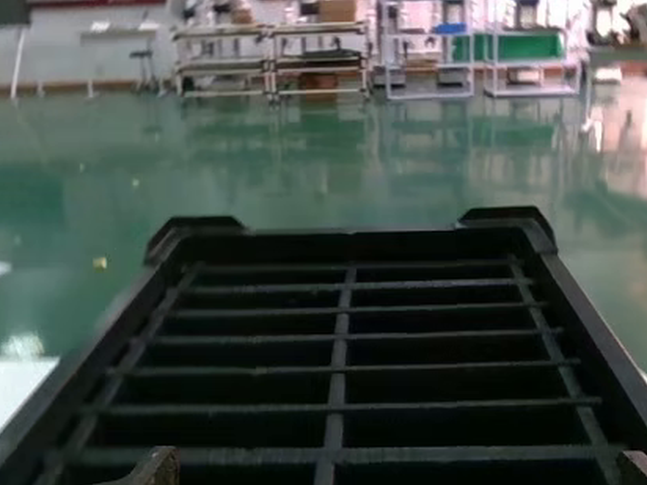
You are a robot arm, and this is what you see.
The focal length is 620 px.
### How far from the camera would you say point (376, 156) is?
Around 166.8 in.

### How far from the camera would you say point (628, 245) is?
Around 108.3 in.

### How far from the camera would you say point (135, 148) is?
Around 184.9 in.

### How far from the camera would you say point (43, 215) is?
Around 133.8 in.

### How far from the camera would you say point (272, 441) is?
Around 14.0 in.

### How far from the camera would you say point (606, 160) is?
Around 155.9 in.

